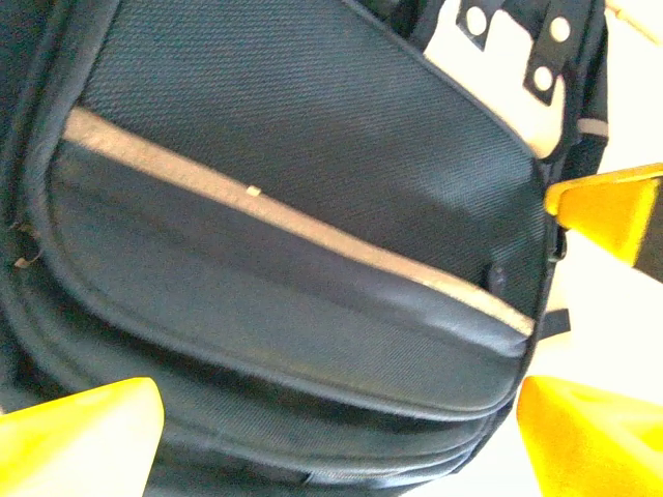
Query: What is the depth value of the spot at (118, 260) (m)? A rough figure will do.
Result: 0.12
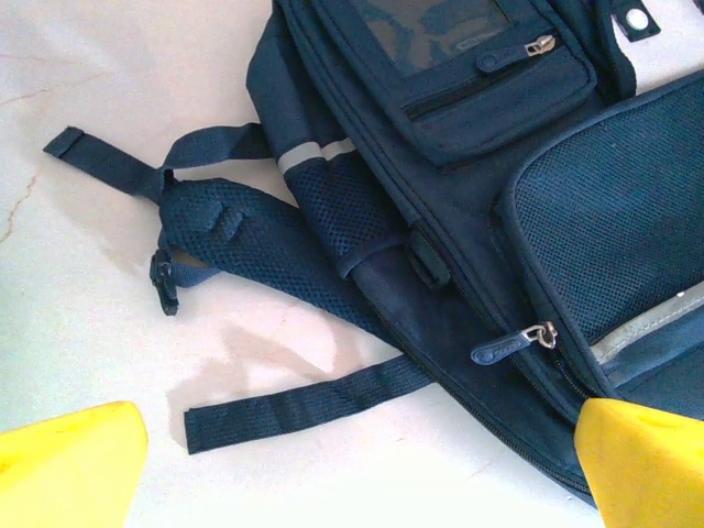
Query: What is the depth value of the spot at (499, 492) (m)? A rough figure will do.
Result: 0.26
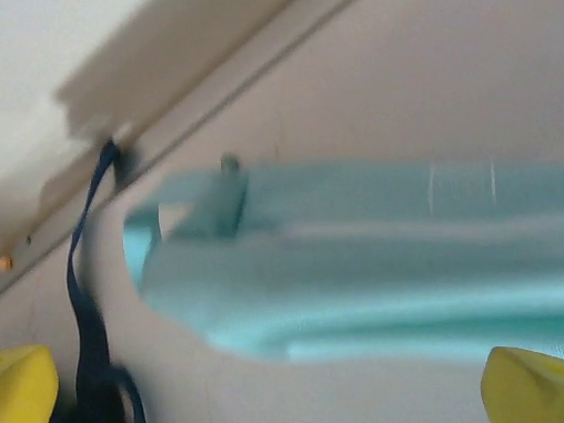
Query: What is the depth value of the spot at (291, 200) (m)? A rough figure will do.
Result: 0.19
